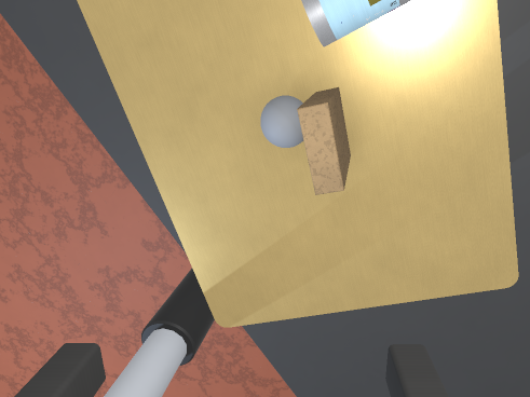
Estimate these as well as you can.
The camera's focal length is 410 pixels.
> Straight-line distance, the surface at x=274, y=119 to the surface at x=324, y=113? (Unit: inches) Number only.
3.9
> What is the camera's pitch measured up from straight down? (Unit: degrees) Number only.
24
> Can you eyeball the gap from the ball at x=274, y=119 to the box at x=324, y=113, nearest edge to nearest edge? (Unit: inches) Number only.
0.3
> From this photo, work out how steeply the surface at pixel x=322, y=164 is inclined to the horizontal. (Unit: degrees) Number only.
0
